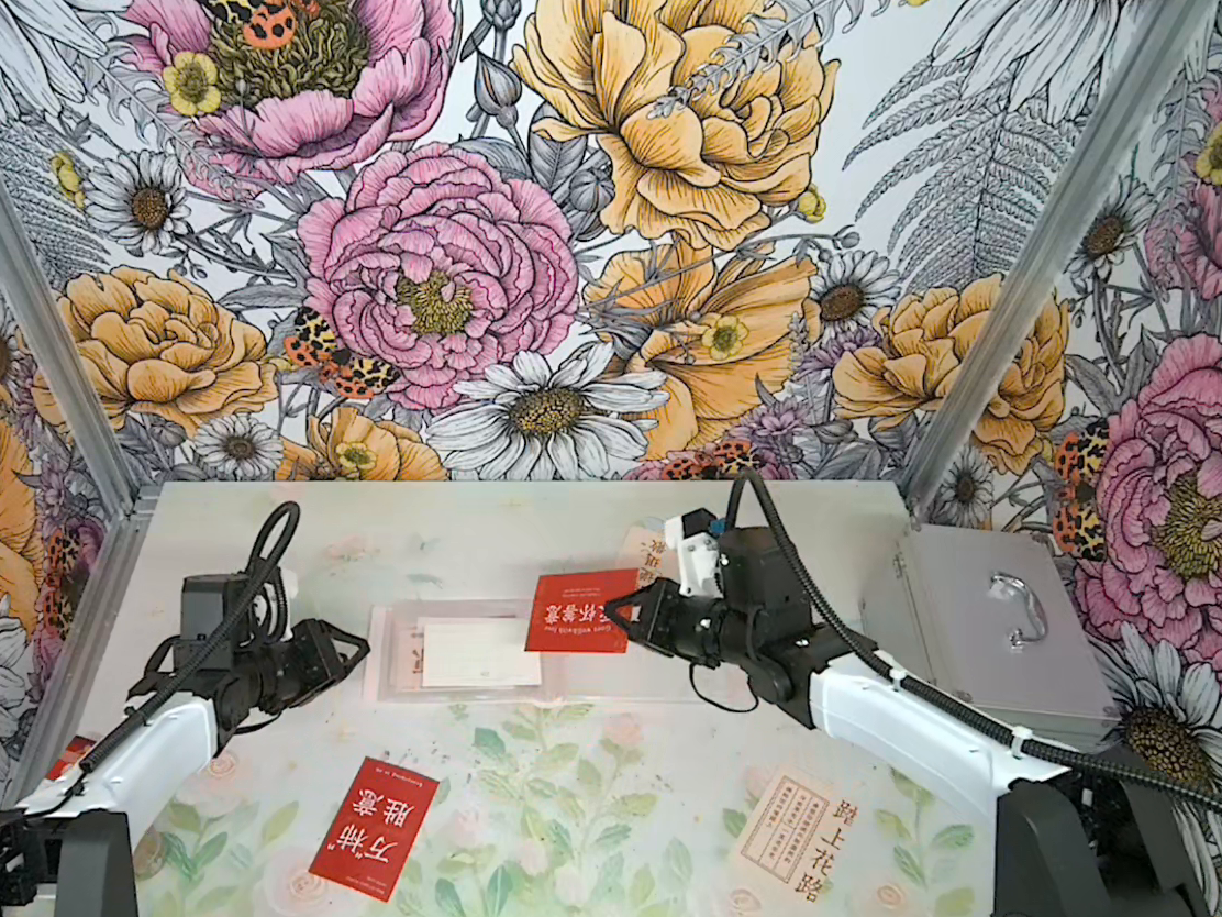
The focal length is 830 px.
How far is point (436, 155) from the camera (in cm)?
90.8
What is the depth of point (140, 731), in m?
0.579
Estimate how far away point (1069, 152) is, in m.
0.907
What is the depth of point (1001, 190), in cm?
93.9
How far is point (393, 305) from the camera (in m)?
1.042
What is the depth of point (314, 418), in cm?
118.6
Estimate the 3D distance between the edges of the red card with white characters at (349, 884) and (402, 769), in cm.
13.6
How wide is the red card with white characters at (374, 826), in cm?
9.4
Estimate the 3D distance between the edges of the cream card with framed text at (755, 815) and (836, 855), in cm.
9.0
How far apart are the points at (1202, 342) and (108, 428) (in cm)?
127.5
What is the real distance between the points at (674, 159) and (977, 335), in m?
0.480
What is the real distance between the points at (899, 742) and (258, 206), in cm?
84.9
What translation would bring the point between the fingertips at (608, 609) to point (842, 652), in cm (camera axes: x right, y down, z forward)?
14.6, 2.1, -24.3
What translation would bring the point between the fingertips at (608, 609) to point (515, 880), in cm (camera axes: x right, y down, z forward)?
-9.9, 28.4, -1.1
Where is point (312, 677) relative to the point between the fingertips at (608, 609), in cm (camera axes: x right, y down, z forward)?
-29.7, 6.2, -8.1
